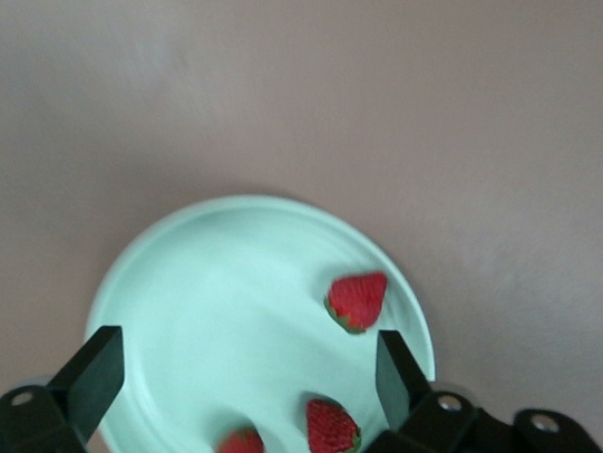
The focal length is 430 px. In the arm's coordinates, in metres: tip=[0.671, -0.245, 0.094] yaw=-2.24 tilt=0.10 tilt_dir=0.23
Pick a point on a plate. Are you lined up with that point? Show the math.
Plate: pixel (196, 297)
Spot straight below the gripper: (273, 289)
Error right in the image: about -0.048 m
Error up in the image: about -0.005 m
Image right, in the arm's axes = (cos(yaw), sin(yaw)) = (cos(-2.24), sin(-2.24)) = (-0.620, -0.784)
Image up, in the arm's axes = (-sin(yaw), cos(yaw)) = (0.784, -0.620)
Move = error right * image right + error up * image up = -0.048 * (-0.620, -0.784) + (-0.005) * (0.784, -0.620) = (0.026, 0.041) m
Target = tip + move = (0.671, -0.245) + (0.026, 0.041) = (0.697, -0.204) m
Distance to move = sqrt(0.026^2 + 0.041^2) = 0.049 m
Lined up (within 0.02 m)? 0.049 >= 0.02, so no
